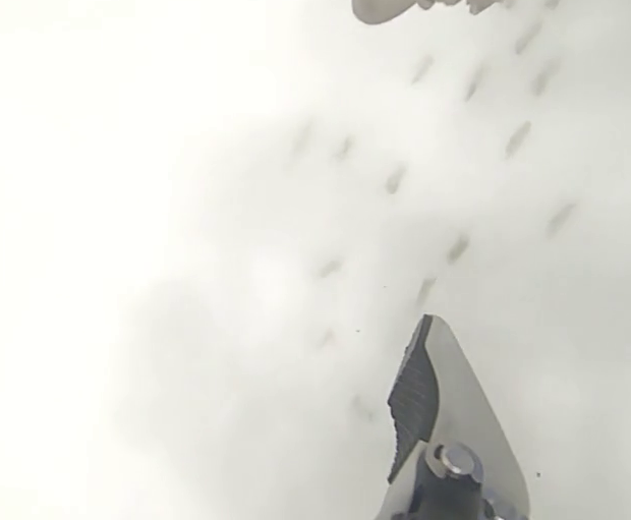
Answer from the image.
The surface at (x=14, y=449) is farther from the camera than the surface at (x=298, y=322) by 1.1 in.
The surface at (x=236, y=90) is farther from the camera than the surface at (x=541, y=271) by 1.1 in.
The surface at (x=141, y=2) is farther from the camera than the surface at (x=359, y=493) by 1.4 in.
In this image, the depth of the surface at (x=301, y=120) is roughly 6.2 in.
